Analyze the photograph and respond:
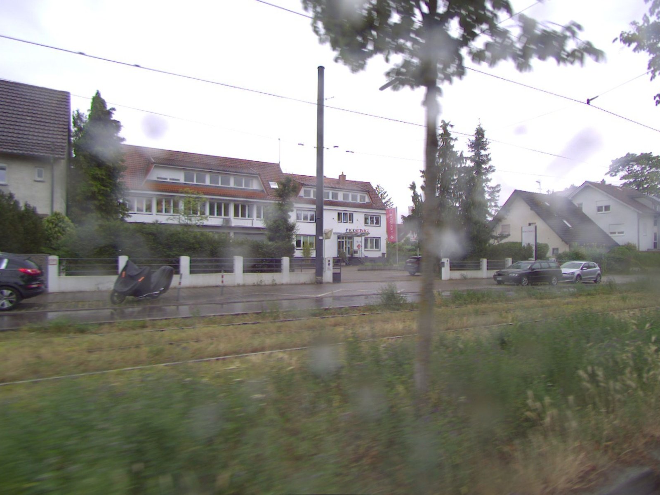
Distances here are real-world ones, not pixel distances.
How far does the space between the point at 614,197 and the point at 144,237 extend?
5552 cm

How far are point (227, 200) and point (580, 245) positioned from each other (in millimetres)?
38919

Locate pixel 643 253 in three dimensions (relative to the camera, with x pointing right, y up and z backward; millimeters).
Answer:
(34737, -649, -44983)

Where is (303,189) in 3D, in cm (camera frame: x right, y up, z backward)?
(-370, 775, -5629)

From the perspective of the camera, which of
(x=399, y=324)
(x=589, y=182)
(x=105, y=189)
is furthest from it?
(x=589, y=182)

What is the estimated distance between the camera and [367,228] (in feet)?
179

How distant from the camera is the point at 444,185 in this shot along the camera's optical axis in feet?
93.4

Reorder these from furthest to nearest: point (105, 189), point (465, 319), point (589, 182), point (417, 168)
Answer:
point (589, 182) > point (417, 168) > point (105, 189) > point (465, 319)

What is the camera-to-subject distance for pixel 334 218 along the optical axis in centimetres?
5208

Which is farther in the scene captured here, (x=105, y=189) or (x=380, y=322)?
(x=105, y=189)

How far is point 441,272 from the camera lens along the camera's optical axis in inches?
1062

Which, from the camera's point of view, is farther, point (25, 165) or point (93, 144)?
point (93, 144)

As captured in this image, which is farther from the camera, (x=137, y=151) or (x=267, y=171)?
(x=267, y=171)

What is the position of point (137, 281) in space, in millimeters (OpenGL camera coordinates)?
(-6487, -1112, -13704)

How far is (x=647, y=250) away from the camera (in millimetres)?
44920

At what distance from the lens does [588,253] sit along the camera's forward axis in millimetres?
37750

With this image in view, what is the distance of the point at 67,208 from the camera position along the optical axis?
24333mm

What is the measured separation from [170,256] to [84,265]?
3388 mm

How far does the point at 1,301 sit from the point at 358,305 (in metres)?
10.5

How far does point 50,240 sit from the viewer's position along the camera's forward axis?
17.7 m

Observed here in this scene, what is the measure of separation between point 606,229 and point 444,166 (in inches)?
1418

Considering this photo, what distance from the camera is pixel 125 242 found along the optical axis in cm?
1778

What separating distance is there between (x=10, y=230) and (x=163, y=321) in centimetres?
1052
